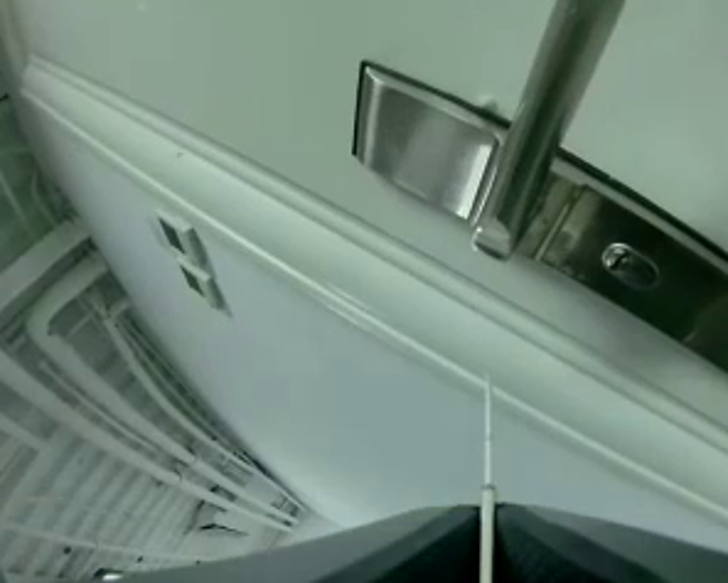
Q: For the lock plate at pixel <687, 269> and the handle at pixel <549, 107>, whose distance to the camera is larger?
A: The lock plate.
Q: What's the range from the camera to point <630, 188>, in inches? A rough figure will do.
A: 7 in.
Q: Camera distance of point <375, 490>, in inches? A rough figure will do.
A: 47 in.
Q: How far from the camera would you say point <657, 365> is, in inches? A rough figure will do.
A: 9 in.
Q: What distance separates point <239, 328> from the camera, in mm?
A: 776 mm.
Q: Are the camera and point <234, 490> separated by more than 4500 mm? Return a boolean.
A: False
